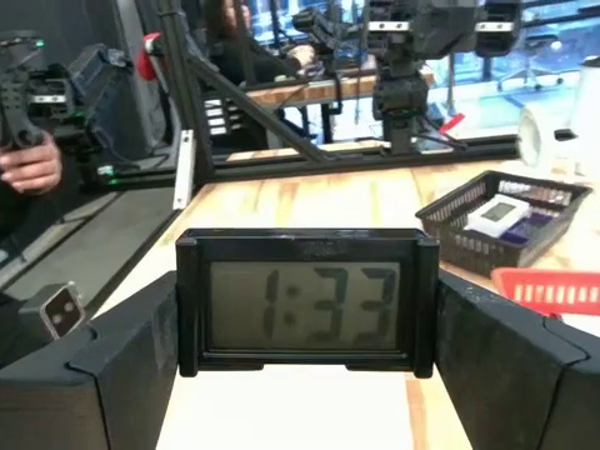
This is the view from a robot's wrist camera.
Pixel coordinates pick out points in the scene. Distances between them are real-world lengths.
### Distance, the spot at (275,401) to the spot at (201,236)?
About 255 millimeters, straight-line.

### Which lies at a shorter distance from the camera: the spot at (435,121) or the spot at (201,236)?
The closer one is the spot at (201,236).

### Estimate depth: the spot at (193,355).
The camera is 92 millimeters from the spot at (193,355).

### Which is farther out, the spot at (275,401) or the spot at (155,351)?
the spot at (275,401)

